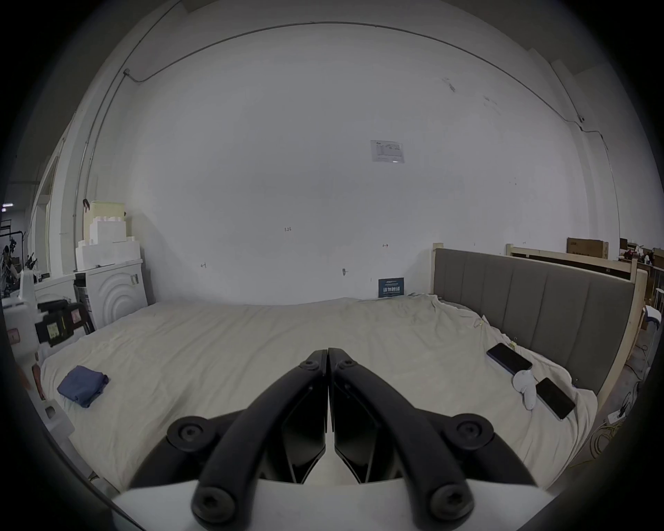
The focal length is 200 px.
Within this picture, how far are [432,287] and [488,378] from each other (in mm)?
854

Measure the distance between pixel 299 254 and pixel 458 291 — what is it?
93.3 cm

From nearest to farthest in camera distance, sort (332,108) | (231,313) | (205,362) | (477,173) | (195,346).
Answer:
(205,362)
(195,346)
(231,313)
(332,108)
(477,173)

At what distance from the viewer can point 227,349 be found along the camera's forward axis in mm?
615

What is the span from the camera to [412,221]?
1.196m

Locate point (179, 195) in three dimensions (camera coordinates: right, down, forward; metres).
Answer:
(-1.148, -0.527, 1.123)

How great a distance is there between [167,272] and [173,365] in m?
1.098

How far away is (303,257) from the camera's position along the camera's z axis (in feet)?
3.967

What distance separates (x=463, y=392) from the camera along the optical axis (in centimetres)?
35.6

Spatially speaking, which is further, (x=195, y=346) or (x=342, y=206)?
(x=342, y=206)

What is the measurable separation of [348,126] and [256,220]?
876 mm

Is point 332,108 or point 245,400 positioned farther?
point 332,108

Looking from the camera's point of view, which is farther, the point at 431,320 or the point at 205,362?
the point at 431,320

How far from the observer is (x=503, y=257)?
1.854 feet

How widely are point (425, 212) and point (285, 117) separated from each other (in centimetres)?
115.6

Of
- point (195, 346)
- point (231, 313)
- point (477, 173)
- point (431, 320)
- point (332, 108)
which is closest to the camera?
point (195, 346)

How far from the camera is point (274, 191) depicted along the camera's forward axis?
1.151 meters

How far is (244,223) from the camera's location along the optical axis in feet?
3.847

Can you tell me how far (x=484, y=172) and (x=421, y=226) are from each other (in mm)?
814

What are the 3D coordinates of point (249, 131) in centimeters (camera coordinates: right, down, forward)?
(-57.8, -93.6, 108.2)

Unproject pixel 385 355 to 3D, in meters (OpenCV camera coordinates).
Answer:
(0.172, 0.291, 0.580)

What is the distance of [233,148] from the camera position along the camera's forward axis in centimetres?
109.7

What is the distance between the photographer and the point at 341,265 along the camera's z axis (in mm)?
1222
